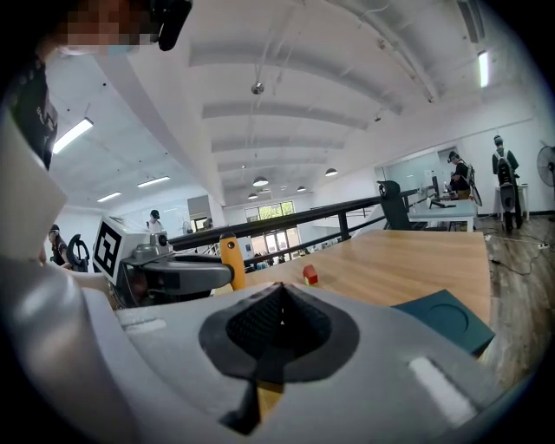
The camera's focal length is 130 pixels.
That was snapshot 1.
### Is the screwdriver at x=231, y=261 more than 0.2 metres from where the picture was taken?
Nope.

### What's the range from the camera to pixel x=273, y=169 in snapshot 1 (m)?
6.12 metres.

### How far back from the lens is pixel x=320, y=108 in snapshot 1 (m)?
3.08 metres.

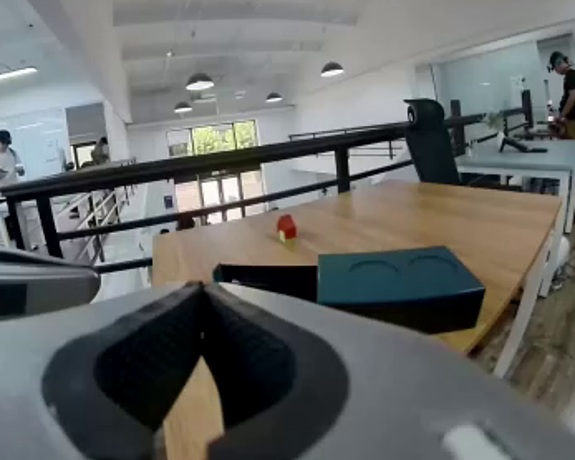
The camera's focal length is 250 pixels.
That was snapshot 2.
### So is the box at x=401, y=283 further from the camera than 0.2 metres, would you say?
Yep.

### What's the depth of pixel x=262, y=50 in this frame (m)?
4.88 metres.

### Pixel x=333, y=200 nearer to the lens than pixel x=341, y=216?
Nope.

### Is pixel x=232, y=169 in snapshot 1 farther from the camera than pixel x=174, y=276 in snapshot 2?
Yep.

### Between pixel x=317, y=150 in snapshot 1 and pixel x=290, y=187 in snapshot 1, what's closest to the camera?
Pixel x=317, y=150 in snapshot 1.

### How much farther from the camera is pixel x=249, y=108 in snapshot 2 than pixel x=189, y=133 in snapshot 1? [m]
4.66 metres.

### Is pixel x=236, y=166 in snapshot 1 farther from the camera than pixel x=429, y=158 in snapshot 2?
Yep.

